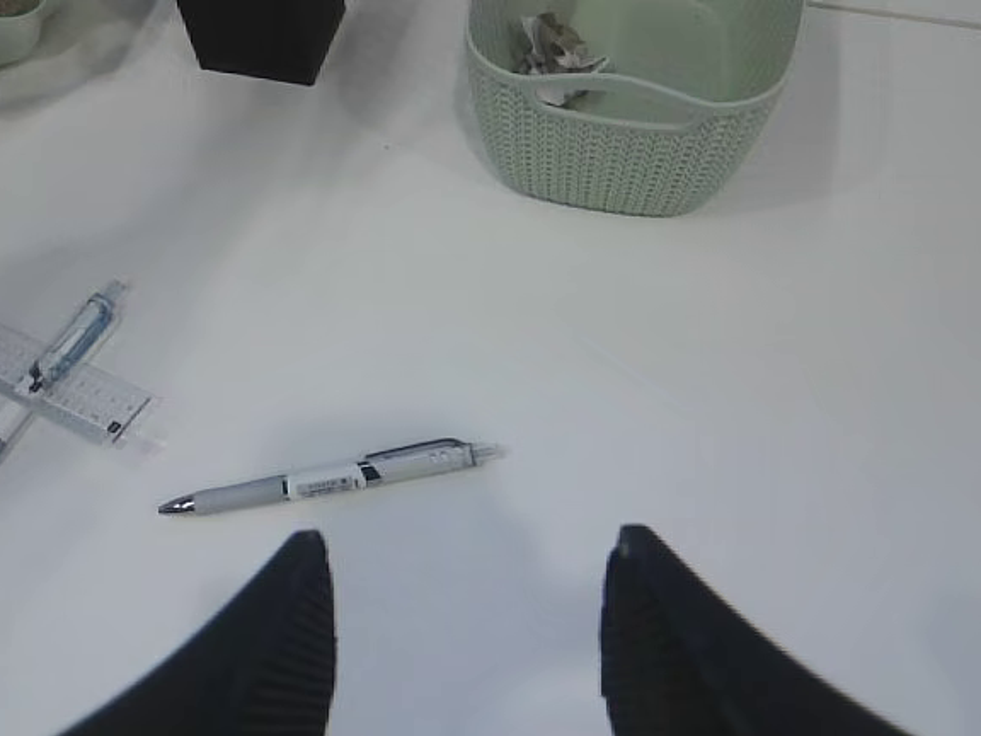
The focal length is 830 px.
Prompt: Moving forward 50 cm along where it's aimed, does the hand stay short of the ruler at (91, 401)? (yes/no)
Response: No

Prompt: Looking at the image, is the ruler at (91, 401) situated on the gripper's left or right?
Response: Should be left.

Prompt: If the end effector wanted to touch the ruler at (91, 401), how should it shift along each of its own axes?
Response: In the end effector's own frame, reaching the ruler at (91, 401) takes a move of 0.17 m left, 0.10 m down and 0.26 m forward.

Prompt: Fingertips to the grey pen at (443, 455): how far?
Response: It's 0.25 m.

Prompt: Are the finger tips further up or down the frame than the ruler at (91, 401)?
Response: The finger tips are further down in the frame.

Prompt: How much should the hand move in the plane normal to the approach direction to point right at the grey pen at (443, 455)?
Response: The gripper should go 0.01 m left and 0.11 m down.

